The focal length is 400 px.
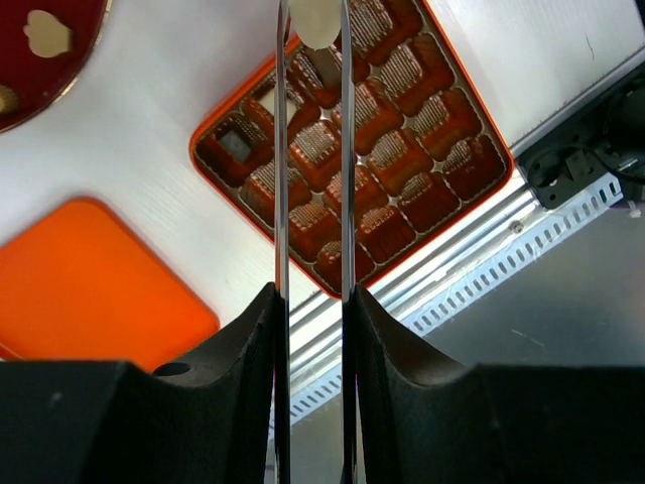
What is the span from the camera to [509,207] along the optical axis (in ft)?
1.271

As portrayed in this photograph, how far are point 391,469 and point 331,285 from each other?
269 mm

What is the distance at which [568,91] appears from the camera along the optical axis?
0.340m

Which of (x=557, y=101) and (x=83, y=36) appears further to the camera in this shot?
(x=557, y=101)

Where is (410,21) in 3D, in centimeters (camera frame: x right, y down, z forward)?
(5.8, -14.9, 26.2)

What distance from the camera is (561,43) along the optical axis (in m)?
0.320

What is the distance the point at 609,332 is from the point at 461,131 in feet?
1.215

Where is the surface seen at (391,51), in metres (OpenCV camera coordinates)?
(0.047, -0.132, 0.270)

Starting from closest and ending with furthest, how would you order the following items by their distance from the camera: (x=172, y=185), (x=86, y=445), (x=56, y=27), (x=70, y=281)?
(x=86, y=445)
(x=56, y=27)
(x=172, y=185)
(x=70, y=281)

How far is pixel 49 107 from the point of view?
10.54 inches

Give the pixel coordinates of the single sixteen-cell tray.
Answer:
(403, 192)

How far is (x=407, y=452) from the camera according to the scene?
6.1cm

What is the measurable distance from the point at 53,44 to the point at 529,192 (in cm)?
40.4

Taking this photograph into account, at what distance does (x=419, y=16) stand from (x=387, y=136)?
7.9cm

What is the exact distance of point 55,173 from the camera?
0.311 metres

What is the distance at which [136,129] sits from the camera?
0.305 metres

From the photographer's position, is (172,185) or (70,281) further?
(70,281)

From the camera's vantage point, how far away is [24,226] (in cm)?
32.7
